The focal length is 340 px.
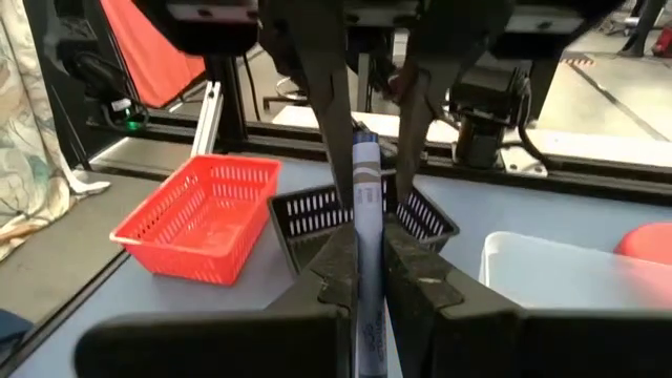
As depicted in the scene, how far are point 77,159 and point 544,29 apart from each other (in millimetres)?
2472

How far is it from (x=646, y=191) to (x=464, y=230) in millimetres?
255

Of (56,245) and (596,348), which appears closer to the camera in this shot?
(596,348)

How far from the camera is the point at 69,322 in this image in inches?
11.55

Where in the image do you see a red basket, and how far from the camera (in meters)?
(200, 215), 0.407 meters

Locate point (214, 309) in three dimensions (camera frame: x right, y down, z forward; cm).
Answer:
(-10.5, 10.8, 30.4)

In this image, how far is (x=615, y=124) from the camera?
7.666 feet

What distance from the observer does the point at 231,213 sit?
412mm

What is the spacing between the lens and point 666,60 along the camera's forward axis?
3401 mm

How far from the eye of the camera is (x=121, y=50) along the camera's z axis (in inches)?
87.36

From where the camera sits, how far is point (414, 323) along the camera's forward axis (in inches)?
2.80

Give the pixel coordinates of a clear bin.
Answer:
[567,273]

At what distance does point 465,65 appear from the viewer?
5.11 inches

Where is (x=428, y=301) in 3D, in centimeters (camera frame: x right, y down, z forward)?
(1.7, 2.1, 6.2)

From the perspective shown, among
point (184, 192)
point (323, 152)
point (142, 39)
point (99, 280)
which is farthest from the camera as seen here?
point (142, 39)

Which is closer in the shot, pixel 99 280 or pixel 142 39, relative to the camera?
pixel 99 280

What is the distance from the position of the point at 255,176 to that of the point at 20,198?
1.878 metres

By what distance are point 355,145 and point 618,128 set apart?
2926 mm

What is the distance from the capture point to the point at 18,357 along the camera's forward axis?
0.876ft

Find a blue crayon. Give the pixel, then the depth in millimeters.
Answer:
[368, 200], 104 millimeters

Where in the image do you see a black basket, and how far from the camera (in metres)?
(305, 215), 0.366 metres
